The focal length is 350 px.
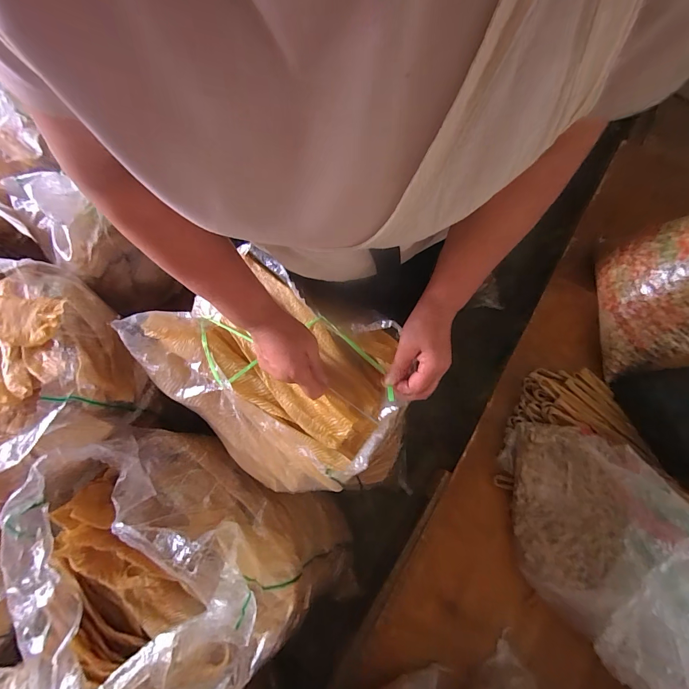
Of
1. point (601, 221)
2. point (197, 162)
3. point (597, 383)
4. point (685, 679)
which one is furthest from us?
point (601, 221)

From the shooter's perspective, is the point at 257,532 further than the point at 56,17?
Yes

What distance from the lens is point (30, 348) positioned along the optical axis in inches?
22.05

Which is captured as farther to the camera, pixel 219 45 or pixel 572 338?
pixel 572 338

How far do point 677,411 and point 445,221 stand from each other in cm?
102.5

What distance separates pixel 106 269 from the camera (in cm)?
72.0

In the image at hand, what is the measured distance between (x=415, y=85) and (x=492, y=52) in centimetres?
3.5

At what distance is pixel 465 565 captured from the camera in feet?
2.93

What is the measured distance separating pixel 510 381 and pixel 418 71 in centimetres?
101.2

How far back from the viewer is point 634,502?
0.78 meters

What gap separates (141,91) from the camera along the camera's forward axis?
176mm

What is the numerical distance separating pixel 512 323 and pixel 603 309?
27.9cm

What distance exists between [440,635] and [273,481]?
64.8cm

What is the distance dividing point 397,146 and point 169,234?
0.813 ft

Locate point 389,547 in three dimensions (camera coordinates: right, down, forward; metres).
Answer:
(0.133, 0.602, 1.043)

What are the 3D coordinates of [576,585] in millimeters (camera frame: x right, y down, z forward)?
(517, 538, 785)

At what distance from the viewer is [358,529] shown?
105.3 cm

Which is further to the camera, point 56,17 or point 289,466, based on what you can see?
point 289,466

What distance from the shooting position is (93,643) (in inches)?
20.55

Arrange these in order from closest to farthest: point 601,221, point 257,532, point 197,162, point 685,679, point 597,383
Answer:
1. point 197,162
2. point 257,532
3. point 685,679
4. point 597,383
5. point 601,221

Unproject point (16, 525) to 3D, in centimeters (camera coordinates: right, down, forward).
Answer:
(-49.3, 27.2, 52.9)

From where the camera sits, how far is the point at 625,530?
0.78 metres

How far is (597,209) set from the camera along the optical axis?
1.24 metres
